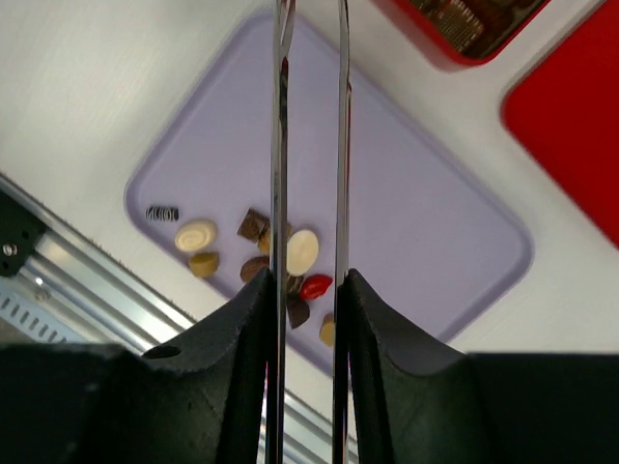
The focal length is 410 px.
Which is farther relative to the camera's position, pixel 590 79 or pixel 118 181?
pixel 118 181

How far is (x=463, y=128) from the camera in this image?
319mm

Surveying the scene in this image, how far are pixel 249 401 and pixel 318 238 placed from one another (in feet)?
0.903

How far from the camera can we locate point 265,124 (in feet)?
1.078

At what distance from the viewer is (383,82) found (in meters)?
0.313

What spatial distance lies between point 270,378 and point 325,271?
249mm

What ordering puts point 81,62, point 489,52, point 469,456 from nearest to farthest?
point 469,456, point 489,52, point 81,62

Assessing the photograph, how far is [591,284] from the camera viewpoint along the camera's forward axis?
35.0 cm

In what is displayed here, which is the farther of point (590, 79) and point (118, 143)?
point (118, 143)

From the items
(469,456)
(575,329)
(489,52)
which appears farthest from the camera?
(575,329)

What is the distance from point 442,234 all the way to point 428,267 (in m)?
0.032

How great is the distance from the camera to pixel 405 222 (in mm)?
344

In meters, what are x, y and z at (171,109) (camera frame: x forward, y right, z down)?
(0.333, -0.113, -0.101)

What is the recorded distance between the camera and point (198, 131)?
335 mm

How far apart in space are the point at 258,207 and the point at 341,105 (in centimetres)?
11.0

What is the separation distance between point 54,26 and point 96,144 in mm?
95

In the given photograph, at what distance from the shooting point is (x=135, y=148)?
0.345m

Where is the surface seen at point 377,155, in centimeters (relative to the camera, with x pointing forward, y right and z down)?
(32.9, 5.6, -6.2)

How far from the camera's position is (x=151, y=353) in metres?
0.076

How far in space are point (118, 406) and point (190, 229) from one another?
1.070 feet

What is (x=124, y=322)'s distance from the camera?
400mm

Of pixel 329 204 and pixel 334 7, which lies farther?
pixel 329 204

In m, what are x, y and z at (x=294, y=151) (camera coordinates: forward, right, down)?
(0.333, -0.012, -0.066)
